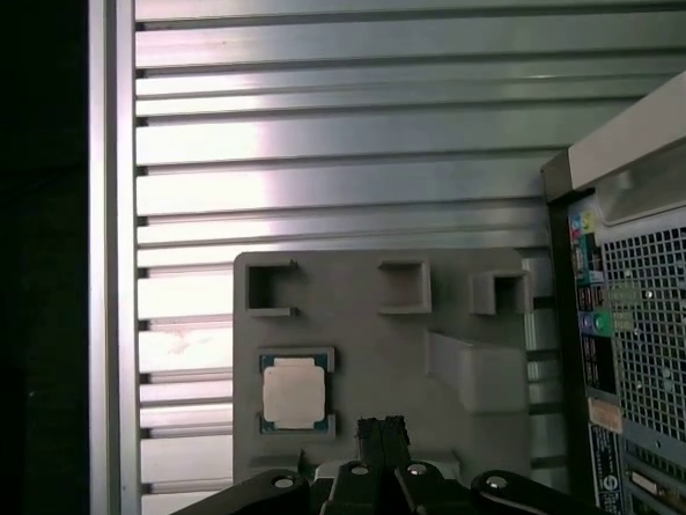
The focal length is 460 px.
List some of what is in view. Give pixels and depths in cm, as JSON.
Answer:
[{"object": "grey holder tray", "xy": [382, 359], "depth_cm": 33.8}, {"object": "cpu", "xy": [295, 394], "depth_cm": 32.1}]

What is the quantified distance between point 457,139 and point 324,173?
10.8 cm

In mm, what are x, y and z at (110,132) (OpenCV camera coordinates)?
(-183, -98, 362)

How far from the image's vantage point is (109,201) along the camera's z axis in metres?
0.357

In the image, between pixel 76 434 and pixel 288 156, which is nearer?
pixel 288 156

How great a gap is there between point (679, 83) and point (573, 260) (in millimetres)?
150

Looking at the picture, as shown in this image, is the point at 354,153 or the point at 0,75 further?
the point at 0,75

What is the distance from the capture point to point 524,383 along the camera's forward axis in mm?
201

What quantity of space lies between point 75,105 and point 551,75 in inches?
48.57

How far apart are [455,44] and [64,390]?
123.1cm

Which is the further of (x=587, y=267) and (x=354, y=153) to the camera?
(x=354, y=153)

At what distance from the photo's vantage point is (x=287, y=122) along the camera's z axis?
14.25 inches

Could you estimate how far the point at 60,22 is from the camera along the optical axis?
4.060ft

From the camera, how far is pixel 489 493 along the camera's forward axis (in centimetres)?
10.2

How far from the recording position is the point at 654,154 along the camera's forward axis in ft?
0.734

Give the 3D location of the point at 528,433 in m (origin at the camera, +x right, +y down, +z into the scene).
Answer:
(0.138, 0.131, 0.336)

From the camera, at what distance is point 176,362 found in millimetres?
346

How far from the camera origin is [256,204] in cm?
35.6
